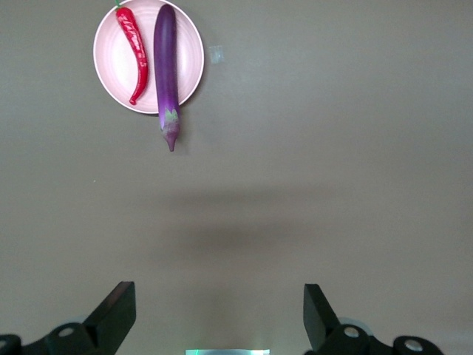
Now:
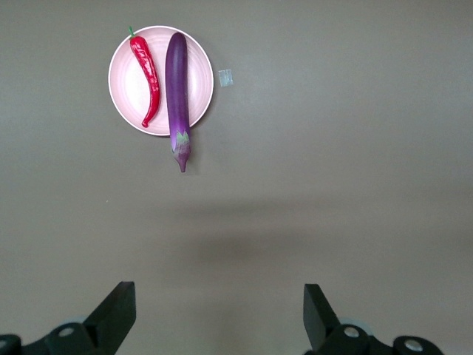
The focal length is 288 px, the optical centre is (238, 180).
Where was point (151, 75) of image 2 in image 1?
[138, 50]
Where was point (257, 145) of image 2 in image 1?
[248, 125]
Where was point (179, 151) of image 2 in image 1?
[168, 130]
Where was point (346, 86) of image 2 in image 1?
[340, 65]
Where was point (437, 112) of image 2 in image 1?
[430, 94]
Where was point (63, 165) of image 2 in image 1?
[47, 143]
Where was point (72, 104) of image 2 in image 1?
[55, 79]
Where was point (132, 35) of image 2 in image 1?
[118, 5]
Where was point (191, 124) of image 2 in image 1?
[180, 102]
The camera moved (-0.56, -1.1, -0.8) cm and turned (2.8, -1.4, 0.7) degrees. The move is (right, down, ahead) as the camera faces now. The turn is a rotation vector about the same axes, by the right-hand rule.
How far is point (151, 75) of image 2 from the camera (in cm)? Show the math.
Same point in image 1: (138, 50)
Lens distortion: small
Without the rotation = (138, 50) rotated by (-2.8, 1.4, -0.7) degrees = (146, 69)
Parallax in y = 69 - 75 = -6 px, too small to triangulate
Depth by eye ≈ 52.7 cm
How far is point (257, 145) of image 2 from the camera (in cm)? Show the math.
Same point in image 1: (248, 125)
Lens distortion: small
Without the rotation = (248, 125) rotated by (-2.8, 1.4, -0.7) degrees = (254, 139)
Parallax in y = 139 - 145 = -6 px, too small to triangulate
Depth by eye ≈ 56.9 cm
